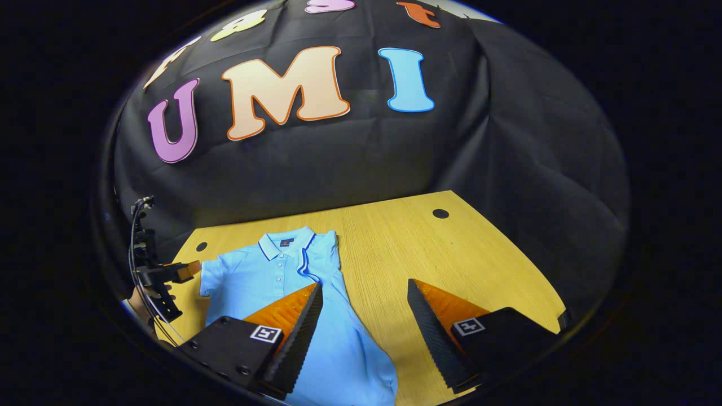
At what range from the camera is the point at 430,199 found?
0.602 m

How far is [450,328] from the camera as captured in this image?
6.8 centimetres

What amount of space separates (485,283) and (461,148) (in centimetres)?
58.3

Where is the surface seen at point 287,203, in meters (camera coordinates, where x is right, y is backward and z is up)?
(-0.251, -0.570, 0.014)

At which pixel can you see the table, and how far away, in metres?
(451, 259), 0.367 metres

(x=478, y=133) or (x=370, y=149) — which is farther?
(x=478, y=133)

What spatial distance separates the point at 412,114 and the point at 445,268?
0.523 m

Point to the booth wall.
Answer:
(361, 163)

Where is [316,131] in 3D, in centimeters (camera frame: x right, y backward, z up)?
(-13.3, -46.9, 25.2)

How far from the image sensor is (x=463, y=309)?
0.277ft

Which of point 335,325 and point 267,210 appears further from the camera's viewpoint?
point 267,210

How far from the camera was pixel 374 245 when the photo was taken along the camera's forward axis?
0.440 m

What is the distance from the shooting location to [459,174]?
671mm

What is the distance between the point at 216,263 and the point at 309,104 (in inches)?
23.21

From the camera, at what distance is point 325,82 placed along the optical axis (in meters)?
0.392

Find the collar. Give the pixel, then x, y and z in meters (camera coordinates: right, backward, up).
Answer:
(285,243), at (-0.220, -0.474, -0.118)

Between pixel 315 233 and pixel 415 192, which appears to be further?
pixel 415 192

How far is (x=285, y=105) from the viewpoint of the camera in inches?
15.66

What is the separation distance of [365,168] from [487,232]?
438 mm

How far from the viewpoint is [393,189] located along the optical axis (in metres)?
0.635
